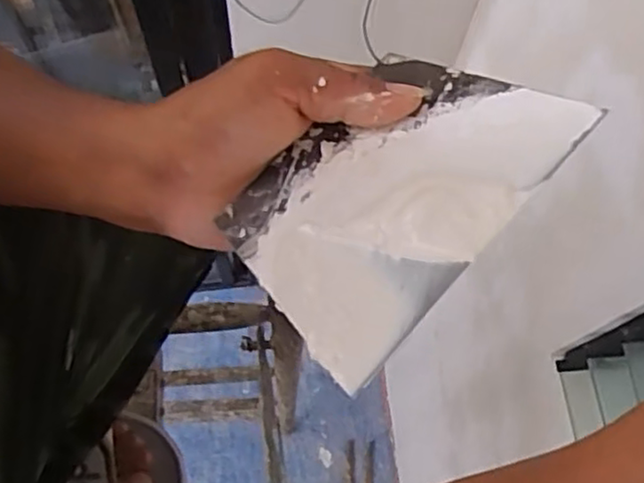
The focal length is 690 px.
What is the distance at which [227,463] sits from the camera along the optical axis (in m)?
2.553

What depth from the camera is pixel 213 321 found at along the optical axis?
0.762m

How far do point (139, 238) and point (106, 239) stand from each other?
0.019 meters

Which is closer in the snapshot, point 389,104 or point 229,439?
point 389,104

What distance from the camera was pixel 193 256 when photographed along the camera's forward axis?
1.365ft

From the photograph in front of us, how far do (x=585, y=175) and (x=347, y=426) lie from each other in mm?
1966

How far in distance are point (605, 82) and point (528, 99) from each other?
0.490 metres

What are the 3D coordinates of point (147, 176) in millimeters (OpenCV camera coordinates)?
(-71, -26, 279)

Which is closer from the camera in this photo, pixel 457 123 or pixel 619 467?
pixel 457 123

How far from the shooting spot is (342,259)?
0.850 ft

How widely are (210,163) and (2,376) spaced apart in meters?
0.214

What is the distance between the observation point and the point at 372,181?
0.275 m

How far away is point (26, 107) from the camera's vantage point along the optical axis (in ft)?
1.092

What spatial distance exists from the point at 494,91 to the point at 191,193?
0.133m

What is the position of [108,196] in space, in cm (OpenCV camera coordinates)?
(-9.1, -1.9, 29.3)

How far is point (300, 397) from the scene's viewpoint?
2640 millimetres

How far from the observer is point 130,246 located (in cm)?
38.6

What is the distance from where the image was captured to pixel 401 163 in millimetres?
276

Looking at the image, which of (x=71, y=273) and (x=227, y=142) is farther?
(x=71, y=273)

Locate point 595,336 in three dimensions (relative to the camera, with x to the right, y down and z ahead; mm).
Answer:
(331, 114, 832)

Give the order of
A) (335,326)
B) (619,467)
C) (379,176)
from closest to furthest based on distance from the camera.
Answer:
(335,326) → (379,176) → (619,467)

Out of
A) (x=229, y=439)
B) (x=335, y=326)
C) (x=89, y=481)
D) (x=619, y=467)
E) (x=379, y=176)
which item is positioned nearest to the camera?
(x=335, y=326)

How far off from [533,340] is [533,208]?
0.195 metres
